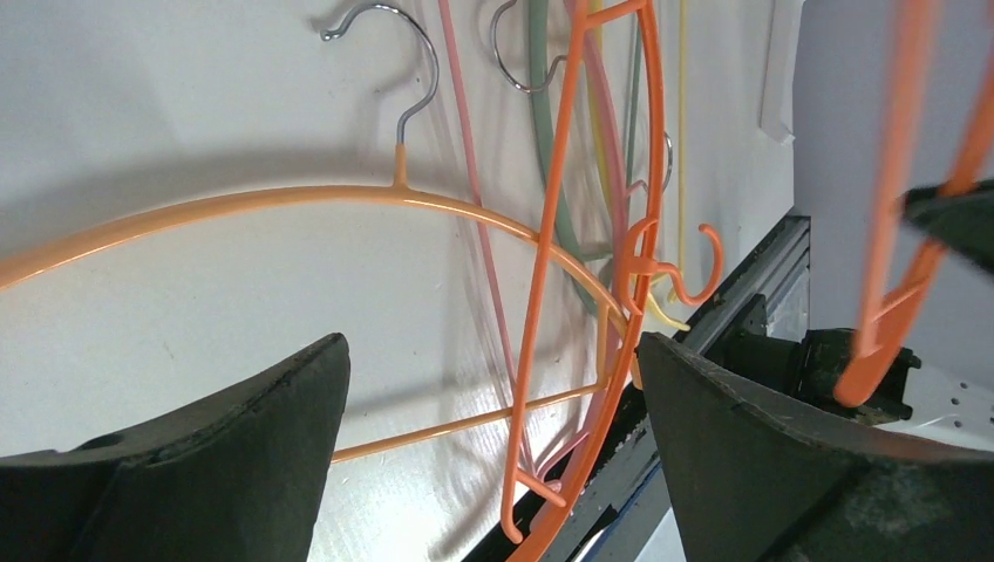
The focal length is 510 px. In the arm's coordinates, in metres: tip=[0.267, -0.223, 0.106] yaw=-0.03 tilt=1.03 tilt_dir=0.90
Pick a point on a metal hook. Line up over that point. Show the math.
Metal hook: pixel (329, 34)
Going straight down, the gripper lands at: (334, 305)
Error right in the picture ≈ 0.002 m
Error up in the picture ≈ 0.112 m
Picture right, in the arm's axes = (cos(yaw), sin(yaw)) = (cos(-0.03), sin(-0.03)) = (1.000, -0.030)
Picture up, in the arm's axes = (-sin(yaw), cos(yaw)) = (0.030, 1.000)
Move = error right × picture right + error up × picture up = 0.002 × (1.000, -0.030) + 0.112 × (0.030, 1.000) = (0.005, 0.112) m
Target = tip + move = (0.267, -0.223) + (0.005, 0.112) = (0.272, -0.111) m
Length of the move = √(0.005² + 0.112²) = 0.112 m
Lined up already (within 0.02 m)? 0.112 ≥ 0.02, so no
